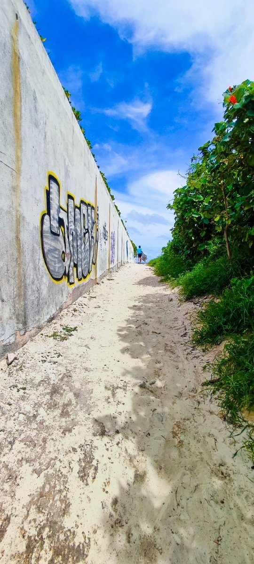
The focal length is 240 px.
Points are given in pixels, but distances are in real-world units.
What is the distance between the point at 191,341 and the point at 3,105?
300 cm

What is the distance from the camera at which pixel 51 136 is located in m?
3.08

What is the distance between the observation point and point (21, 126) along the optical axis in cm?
228

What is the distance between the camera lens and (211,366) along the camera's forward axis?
2.28 meters

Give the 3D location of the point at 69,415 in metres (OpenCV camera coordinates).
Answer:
(-0.44, 1.02, 1.80)

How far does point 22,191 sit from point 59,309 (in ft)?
5.64

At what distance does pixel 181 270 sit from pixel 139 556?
5730 millimetres

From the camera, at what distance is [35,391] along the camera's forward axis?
6.43 ft

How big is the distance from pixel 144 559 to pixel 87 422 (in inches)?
31.3

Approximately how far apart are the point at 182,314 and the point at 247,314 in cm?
134

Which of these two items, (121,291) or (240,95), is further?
(121,291)

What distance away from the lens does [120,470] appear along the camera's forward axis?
1467 mm

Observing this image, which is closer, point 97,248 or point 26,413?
point 26,413

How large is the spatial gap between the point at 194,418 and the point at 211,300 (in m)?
1.69

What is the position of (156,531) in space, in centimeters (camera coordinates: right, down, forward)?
(15, 128, 121)

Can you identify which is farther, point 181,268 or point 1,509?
point 181,268

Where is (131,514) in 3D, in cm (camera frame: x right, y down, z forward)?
(3, 125, 127)

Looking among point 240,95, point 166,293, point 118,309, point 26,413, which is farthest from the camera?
point 166,293

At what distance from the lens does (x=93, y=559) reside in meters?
1.09

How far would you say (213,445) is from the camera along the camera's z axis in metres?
1.60

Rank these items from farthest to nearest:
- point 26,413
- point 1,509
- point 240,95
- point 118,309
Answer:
point 118,309 > point 240,95 > point 26,413 > point 1,509

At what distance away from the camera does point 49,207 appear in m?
3.04

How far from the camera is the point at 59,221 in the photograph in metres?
3.43
